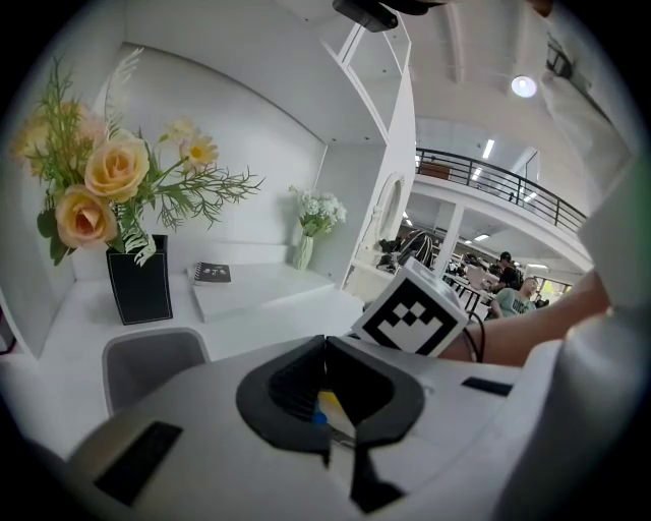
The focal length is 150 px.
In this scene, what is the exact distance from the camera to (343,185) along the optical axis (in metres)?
0.49

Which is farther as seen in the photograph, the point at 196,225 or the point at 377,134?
the point at 377,134

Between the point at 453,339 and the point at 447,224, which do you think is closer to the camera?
the point at 453,339

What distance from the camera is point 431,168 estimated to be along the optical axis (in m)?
3.31

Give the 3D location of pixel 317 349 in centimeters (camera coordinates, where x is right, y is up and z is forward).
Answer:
(-0.5, -5.8, 9.2)

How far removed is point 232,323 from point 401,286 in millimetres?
272

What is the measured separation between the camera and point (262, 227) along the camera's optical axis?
0.48 m

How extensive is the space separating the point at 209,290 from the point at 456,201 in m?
4.53

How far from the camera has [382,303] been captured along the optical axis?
0.11 m

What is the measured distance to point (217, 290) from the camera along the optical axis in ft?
0.92

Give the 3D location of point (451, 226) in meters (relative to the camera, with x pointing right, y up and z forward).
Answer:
(3.005, 0.814, 3.016)

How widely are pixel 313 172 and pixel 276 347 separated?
1.986 feet

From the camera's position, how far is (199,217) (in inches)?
12.56

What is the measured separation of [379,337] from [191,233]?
0.45 m

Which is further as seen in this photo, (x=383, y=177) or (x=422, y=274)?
(x=383, y=177)

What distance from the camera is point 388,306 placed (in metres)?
0.11

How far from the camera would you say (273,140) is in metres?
0.38

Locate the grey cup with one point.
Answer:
[154, 361]
